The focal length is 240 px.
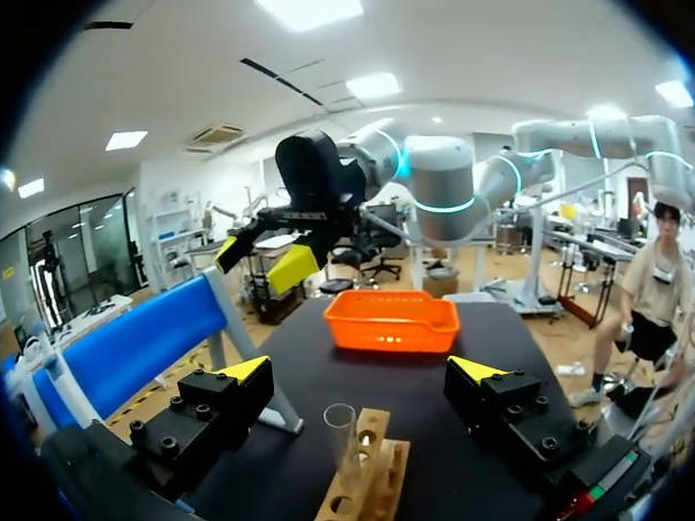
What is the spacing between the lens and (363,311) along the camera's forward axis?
635mm

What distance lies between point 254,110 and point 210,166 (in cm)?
242.6

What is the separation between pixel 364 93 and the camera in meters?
2.648

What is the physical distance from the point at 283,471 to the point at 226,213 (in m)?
2.787

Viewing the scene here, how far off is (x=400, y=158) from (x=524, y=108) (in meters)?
4.024

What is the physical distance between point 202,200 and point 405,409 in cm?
537.3

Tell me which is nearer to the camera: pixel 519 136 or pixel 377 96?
pixel 519 136

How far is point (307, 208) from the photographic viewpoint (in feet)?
0.828

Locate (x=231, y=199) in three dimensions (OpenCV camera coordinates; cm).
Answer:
(-277.2, -149.0, 511.9)

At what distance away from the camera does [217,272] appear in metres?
0.271

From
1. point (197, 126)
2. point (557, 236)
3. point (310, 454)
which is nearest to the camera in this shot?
point (310, 454)

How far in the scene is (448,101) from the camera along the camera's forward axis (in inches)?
109.62

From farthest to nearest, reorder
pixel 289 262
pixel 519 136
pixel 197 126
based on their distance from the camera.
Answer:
pixel 197 126
pixel 519 136
pixel 289 262

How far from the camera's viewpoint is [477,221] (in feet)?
1.133

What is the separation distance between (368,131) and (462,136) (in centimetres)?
525.7

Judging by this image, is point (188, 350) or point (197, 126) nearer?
point (188, 350)

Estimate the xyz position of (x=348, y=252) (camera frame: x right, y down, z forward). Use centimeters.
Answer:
(1.1, -8.3, 237.7)

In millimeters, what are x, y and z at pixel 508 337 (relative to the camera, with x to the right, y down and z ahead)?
(391, 184, 464)

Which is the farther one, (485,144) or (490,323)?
(485,144)

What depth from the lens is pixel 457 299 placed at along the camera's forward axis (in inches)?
68.70

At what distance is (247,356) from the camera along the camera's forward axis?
10.86 inches

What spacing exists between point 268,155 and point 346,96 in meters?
3.272

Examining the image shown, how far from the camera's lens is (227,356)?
66.95 inches
